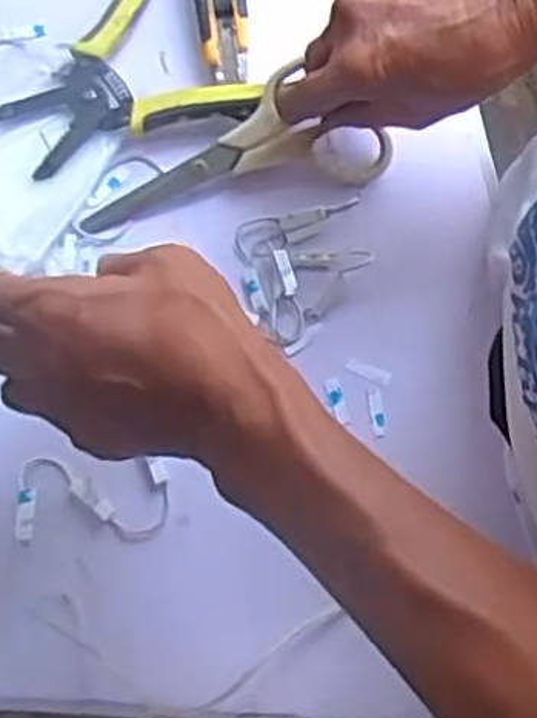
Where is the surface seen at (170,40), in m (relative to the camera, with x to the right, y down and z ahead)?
(-0.060, -0.191, 0.558)

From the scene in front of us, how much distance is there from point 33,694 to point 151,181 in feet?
0.867

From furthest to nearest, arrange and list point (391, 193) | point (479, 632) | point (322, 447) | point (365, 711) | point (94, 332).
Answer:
point (391, 193) → point (365, 711) → point (94, 332) → point (322, 447) → point (479, 632)

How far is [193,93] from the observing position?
1.738 feet

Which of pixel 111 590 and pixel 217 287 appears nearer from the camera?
pixel 217 287

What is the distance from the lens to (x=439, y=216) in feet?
1.684

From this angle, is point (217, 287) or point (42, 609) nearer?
point (217, 287)

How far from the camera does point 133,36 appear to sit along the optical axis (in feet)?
1.820

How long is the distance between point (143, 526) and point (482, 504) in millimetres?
170

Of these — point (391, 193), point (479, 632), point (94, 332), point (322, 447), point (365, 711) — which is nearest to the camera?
point (479, 632)

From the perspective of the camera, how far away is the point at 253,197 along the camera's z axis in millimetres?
527

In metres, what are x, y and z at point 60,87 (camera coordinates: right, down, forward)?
(-0.121, -0.159, 0.552)

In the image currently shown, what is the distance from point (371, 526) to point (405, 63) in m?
0.219

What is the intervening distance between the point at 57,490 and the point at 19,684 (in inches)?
3.52

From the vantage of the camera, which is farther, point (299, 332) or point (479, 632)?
point (299, 332)

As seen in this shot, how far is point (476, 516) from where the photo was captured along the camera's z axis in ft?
1.575

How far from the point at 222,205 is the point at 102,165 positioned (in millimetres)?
72

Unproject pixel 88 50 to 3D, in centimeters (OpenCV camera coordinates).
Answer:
(-10.6, -18.2, 55.1)

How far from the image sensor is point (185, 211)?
0.531 metres

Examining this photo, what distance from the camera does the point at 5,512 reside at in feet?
1.651

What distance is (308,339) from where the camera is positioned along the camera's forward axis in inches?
20.14

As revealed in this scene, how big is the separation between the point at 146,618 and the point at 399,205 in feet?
0.818

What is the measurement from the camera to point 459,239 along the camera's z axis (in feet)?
1.672
